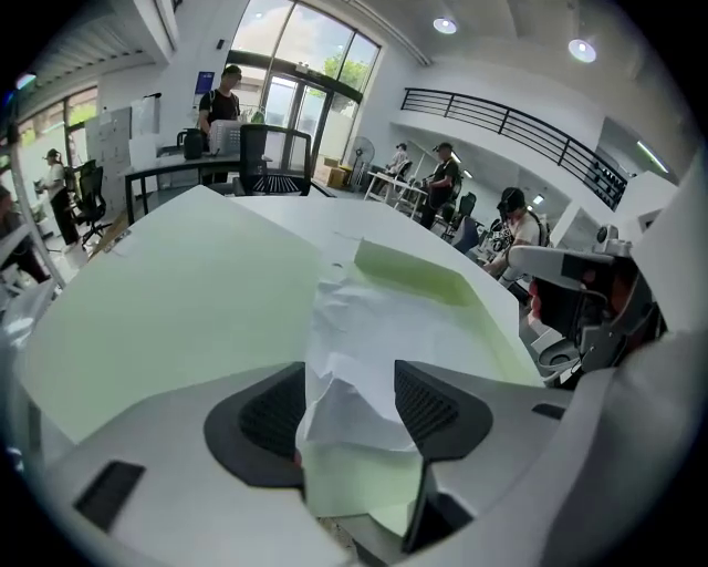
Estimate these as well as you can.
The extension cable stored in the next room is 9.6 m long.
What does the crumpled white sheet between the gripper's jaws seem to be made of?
Paper
What depth does the camera see the paper @ (376,320) at (metres)?
0.226
i need the depth for point (464,264)
In metres, please.
0.518
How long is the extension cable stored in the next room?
9.6 m
What's the distance to point (451,299) from the camera position (metres)?
0.307
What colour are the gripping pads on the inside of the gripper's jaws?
Black
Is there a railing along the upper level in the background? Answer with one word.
Yes
